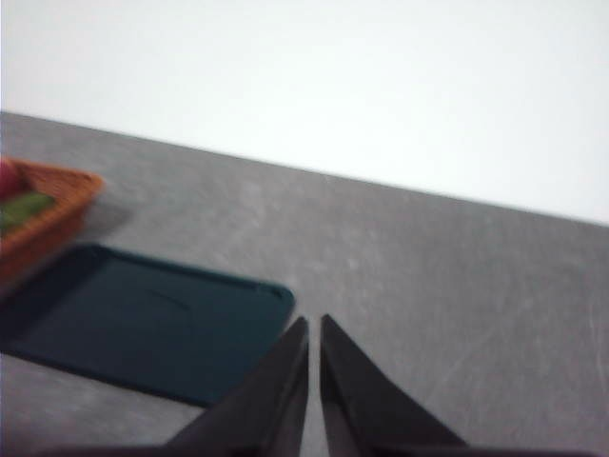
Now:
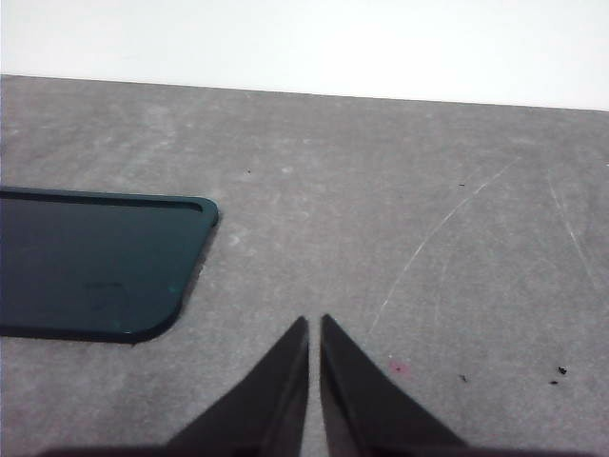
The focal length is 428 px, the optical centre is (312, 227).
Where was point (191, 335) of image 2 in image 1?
hidden
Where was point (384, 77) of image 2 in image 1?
[450, 178]
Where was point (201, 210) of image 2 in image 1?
[280, 299]
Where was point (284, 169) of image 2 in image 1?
[350, 263]
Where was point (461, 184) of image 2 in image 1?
[506, 300]
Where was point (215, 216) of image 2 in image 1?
[290, 305]
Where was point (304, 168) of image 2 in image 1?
[367, 264]
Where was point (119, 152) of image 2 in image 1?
[220, 229]
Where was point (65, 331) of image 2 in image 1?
[177, 393]
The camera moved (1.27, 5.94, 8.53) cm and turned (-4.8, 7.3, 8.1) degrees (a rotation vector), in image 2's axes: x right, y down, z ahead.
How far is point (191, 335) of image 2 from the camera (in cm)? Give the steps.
In image 1: hidden, so can't triangulate
Depth: about 26.5 cm
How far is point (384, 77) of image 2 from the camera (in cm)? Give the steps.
In image 1: (450, 178)
Lens distortion: small
Without the rotation = (450, 178) rotated by (4.8, -7.3, -8.1) degrees = (383, 128)
Parallax in y = 128 - 77 = 51 px
Pixels from centre = 128 - 227 = -99 px
Depth = (focal length * move down - pixels from centre * move ahead) / parallax = (428 * 5.94 - (-99) * 8.53) / 51 = (2542.32 - (-844.47)) / 51 = 3386.79 / 51 = 66.4 cm
